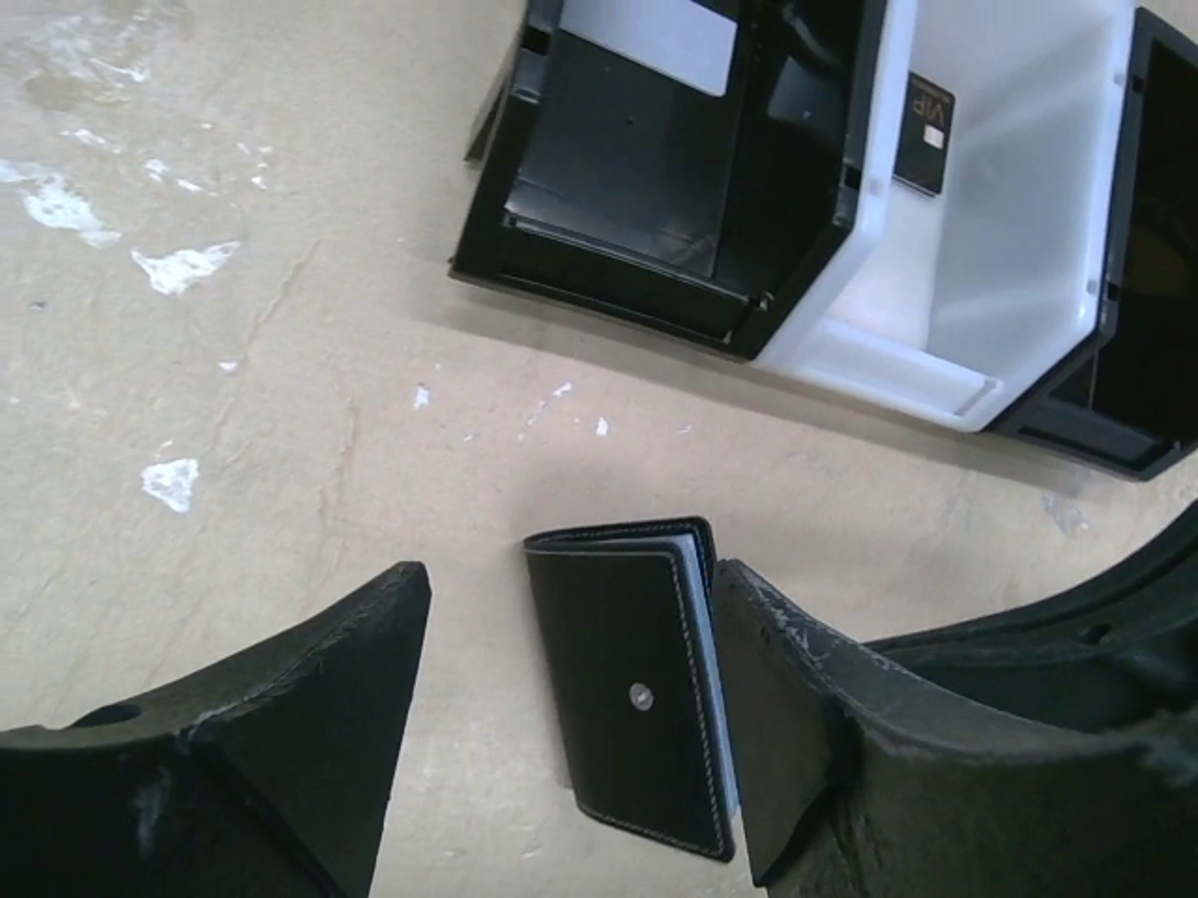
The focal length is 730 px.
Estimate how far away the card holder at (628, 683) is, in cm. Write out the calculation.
Real span ≈ 10.7 cm
Opposite edges: (617, 525), (644, 836)
Span in pixels = √((644 - 617)² + (836 - 525)²) = 312 px
Distance = focal length × real span / span in pixels = 730 × 10.7 / 312 = 25.0 cm
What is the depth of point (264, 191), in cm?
24.6
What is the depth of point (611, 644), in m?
0.24
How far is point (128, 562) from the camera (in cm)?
23.0
